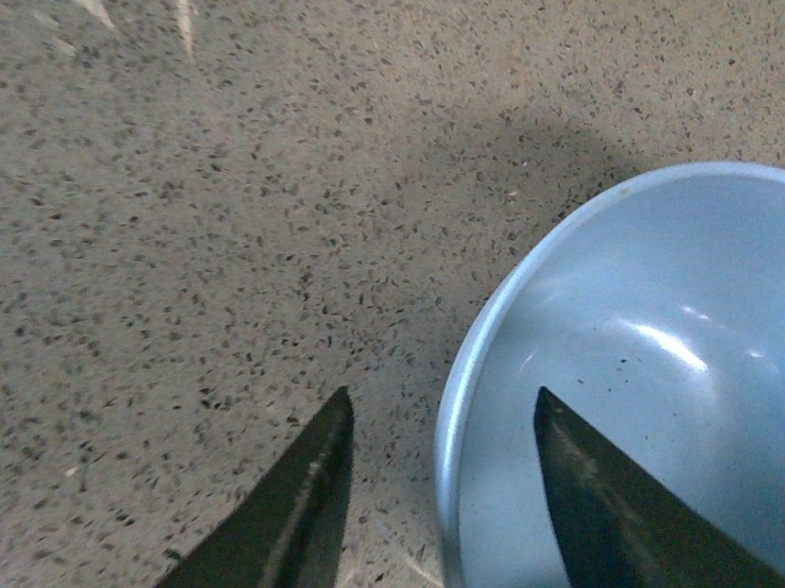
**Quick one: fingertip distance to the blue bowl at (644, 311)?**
7.7 centimeters

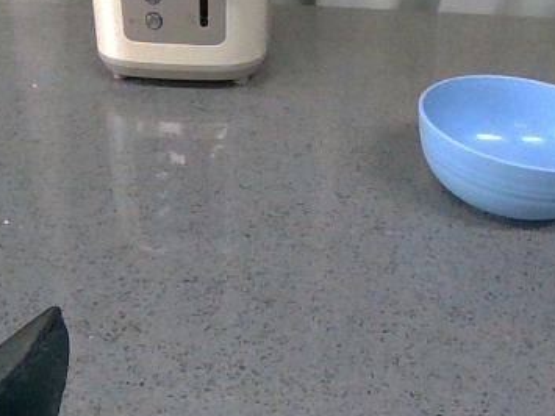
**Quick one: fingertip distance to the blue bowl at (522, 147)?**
38.6 centimeters

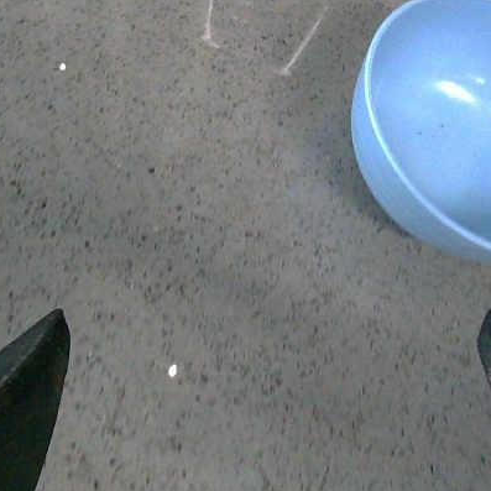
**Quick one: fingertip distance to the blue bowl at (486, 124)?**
23.4 centimeters

